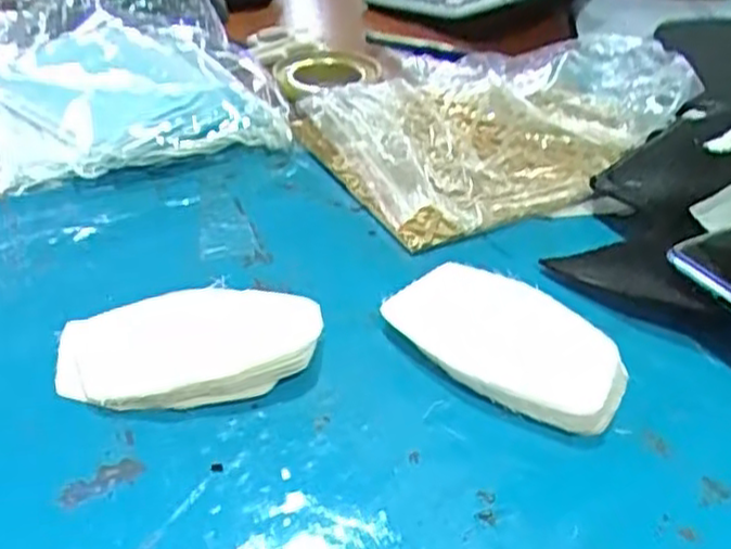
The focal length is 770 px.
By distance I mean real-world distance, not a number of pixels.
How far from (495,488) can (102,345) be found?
16.2cm

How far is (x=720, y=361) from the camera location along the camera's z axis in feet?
1.037

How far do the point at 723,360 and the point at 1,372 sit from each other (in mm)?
294

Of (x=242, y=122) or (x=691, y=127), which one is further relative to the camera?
(x=242, y=122)

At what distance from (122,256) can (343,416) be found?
6.20 inches

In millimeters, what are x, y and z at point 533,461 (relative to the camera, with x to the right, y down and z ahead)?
(59, 66, 275)

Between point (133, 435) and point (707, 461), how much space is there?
0.207 m

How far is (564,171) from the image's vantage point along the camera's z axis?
43.8cm

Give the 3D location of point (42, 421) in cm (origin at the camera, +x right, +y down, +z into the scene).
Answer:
(-12.1, 5.5, 28.9)

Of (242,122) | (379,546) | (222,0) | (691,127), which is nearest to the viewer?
(379,546)

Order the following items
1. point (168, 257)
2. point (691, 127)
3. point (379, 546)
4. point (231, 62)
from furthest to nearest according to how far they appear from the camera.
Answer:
point (231, 62)
point (691, 127)
point (168, 257)
point (379, 546)

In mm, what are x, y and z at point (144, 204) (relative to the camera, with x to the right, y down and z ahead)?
(-121, -38, 425)

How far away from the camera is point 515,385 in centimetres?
28.9

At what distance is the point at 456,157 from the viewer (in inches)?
17.42

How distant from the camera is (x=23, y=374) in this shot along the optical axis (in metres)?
0.311

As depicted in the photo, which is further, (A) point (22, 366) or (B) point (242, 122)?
(B) point (242, 122)

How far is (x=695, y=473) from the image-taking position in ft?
0.889

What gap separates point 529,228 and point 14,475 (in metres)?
0.260

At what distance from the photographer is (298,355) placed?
301 millimetres

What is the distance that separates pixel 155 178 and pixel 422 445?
244mm

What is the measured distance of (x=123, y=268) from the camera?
37.2 centimetres

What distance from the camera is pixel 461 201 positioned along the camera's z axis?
1.322ft

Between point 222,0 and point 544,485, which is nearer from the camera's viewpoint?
point 544,485
